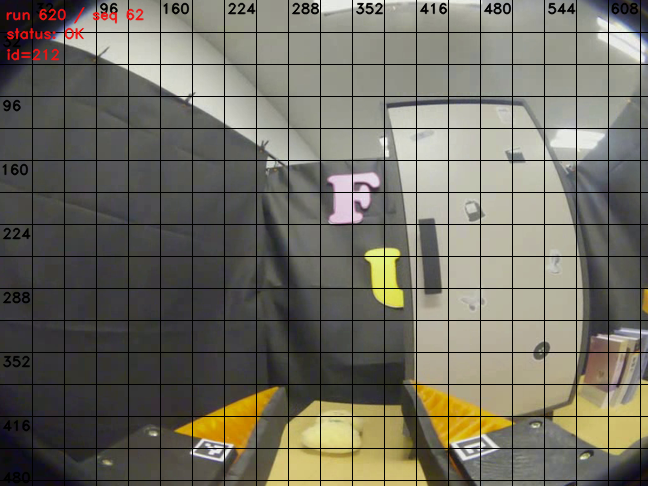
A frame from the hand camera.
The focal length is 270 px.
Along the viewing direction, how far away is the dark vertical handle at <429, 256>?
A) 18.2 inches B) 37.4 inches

A

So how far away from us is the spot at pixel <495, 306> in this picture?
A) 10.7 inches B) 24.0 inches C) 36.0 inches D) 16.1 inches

D

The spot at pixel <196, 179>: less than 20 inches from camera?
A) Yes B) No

B

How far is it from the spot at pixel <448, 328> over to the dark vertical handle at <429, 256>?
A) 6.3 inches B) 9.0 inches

A

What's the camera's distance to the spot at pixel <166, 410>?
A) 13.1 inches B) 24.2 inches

B

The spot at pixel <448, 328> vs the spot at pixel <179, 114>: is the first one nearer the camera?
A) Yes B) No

A

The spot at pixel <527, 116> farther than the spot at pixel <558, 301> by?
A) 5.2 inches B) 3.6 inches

B

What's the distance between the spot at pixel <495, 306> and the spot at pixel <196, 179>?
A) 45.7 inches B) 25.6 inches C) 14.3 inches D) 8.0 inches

A

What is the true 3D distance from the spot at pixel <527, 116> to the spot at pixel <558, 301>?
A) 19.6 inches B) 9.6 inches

A

